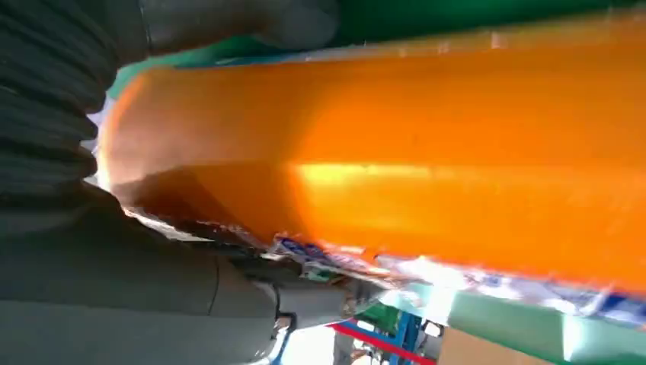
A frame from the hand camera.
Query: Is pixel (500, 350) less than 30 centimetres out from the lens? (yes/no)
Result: No
